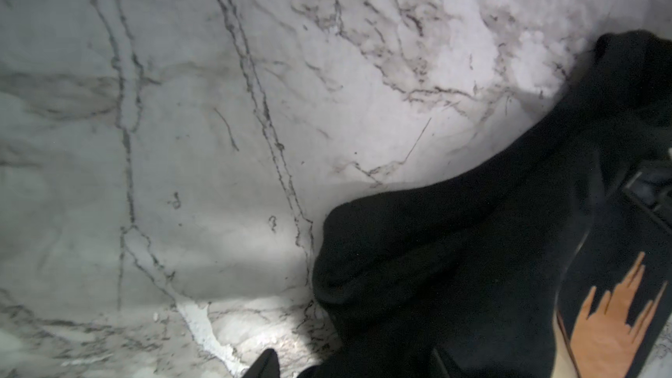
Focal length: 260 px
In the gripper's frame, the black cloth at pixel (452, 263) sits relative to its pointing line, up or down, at 13 millimetres up.
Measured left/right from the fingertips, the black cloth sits 48 millimetres right.
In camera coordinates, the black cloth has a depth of 123 millimetres.
